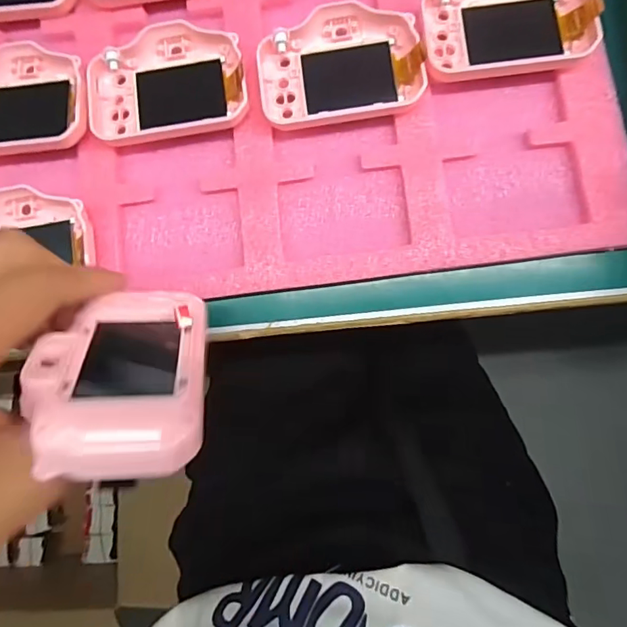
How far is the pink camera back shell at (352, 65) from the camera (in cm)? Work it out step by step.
Edges: (256, 65), (424, 65)
Actual size ≈ 8.8 cm
Size in the image = 424 − 256 = 168 px
Focal length ≈ 490 px
Distance = focal length × actual size / size in the image = 490 × 8.8 / 168 = 25.7 cm
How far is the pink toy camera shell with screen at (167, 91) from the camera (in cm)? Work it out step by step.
Edges: (87, 83), (246, 83)
Actual size ≈ 8.6 cm
Size in the image = 246 − 87 = 159 px
Distance = focal length × actual size / size in the image = 490 × 8.6 / 159 = 26.5 cm
